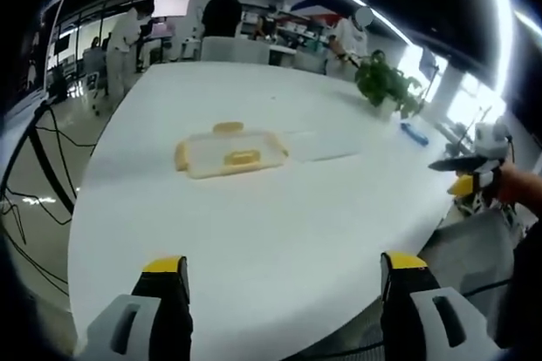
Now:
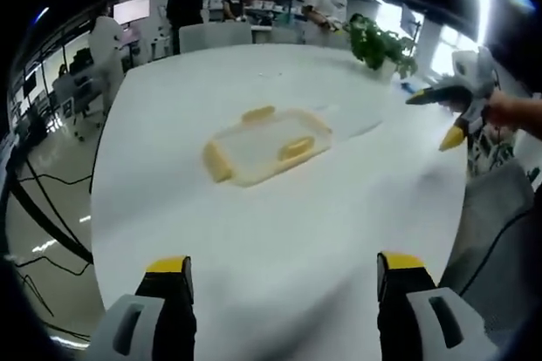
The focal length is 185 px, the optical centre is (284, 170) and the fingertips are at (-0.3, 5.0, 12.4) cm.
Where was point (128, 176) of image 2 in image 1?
[120, 151]
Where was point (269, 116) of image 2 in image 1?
[238, 131]
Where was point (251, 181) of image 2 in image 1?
[198, 176]
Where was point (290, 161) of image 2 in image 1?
[235, 167]
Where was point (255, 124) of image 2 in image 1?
[223, 134]
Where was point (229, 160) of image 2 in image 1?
[188, 156]
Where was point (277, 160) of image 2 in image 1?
[223, 164]
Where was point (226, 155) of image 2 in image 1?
[188, 153]
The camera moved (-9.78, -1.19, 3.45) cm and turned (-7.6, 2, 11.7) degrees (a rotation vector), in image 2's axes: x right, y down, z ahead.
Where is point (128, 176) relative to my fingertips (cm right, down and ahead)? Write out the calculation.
Same point in image 1: (120, 151)
Lens distortion: too large to triangulate
Estimated depth ≈ 19.7 cm
Right of the camera ≈ -22.6 cm
Down from the camera ≈ 0.9 cm
From the fingertips = (right, down, depth) − fingertips = (-22.6, 0.9, 19.7) − (-0.3, 5.0, 12.4) = (-22.3, -4.1, 7.3) cm
Between the fingers? no
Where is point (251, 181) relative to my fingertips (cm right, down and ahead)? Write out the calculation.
Same point in image 1: (198, 176)
Lens distortion: too large to triangulate
Estimated depth ≈ 22.4 cm
Right of the camera = (x − centre x) × depth ÷ focal length = (251 − 284) × 22.4 ÷ 185 = -4.0 cm
Down from the camera = (y − centre y) × depth ÷ focal length = (181 − 170) × 22.4 ÷ 185 = 1.3 cm
From the fingertips = (right, down, depth) − fingertips = (-4.0, 1.3, 22.4) − (-0.3, 5.0, 12.4) = (-3.7, -3.7, 10.0) cm
Between the fingers? no
